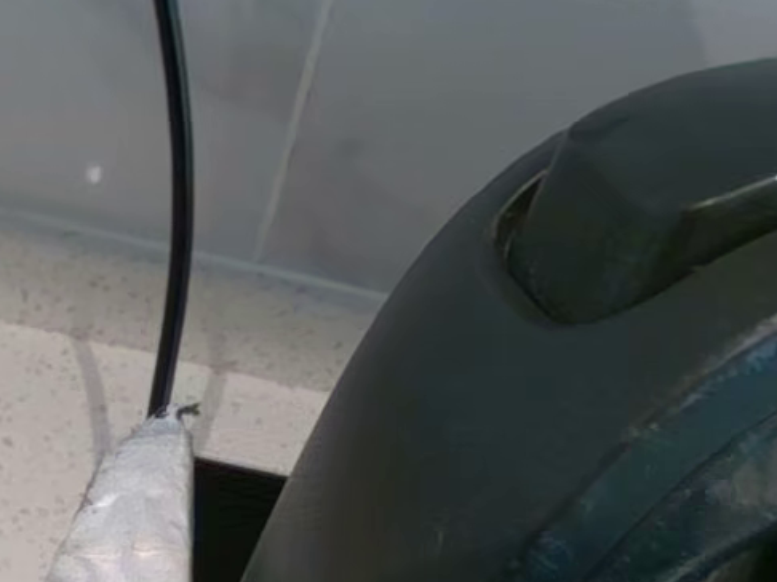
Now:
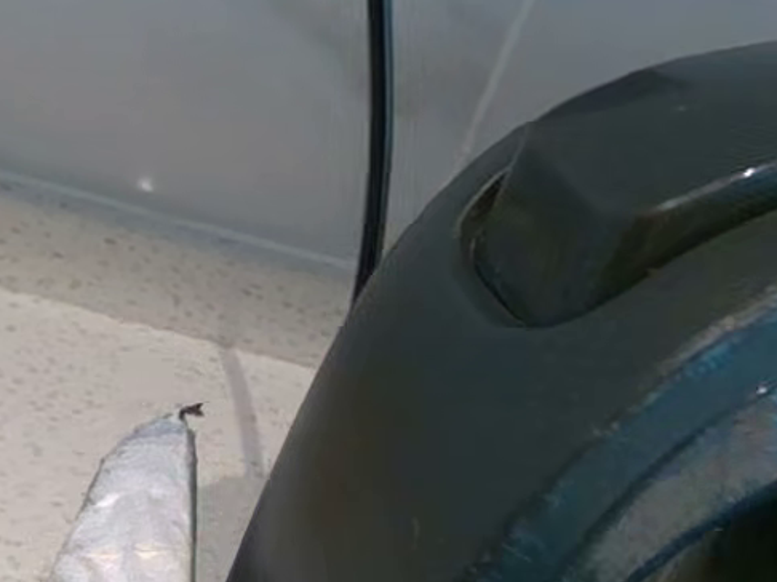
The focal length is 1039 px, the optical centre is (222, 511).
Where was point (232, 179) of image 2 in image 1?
[68, 172]
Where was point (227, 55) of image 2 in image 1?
[47, 49]
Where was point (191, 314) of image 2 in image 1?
[41, 307]
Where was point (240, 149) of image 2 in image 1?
[72, 142]
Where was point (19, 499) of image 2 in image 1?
out of view
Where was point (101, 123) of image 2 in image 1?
out of view
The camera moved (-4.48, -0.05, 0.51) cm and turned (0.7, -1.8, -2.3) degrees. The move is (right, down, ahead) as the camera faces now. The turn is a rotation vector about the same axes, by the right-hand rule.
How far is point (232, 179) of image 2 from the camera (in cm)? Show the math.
In image 1: (68, 172)
Lens distortion: small
Corrected for the turn = (68, 172) rotated by (-0.7, 1.8, 2.3) degrees = (115, 182)
Disparity in x = 115 - 232 = -117 px
Pixels from centre = 115 - 222 = -107 px
Depth = (focal length * move right - pixels from centre * move ahead) / disparity = (1039 * (-4.48) - (-107) * 0.51) / (-117) = (-4654.72 - (-54.57)) / (-117) = -4600.15 / (-117) = 39.3 cm
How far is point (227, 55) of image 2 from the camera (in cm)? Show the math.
In image 1: (47, 49)
Lens distortion: small
Corrected for the turn = (47, 49) rotated by (-0.7, 1.8, 2.3) degrees = (99, 60)
Disparity in x = 99 - 227 = -128 px
Pixels from centre = 99 - 222 = -123 px
Depth = (focal length * move right - pixels from centre * move ahead) / disparity = (1039 * (-4.48) - (-123) * 0.51) / (-128) = (-4654.72 - (-62.73)) / (-128) = -4591.99 / (-128) = 35.9 cm
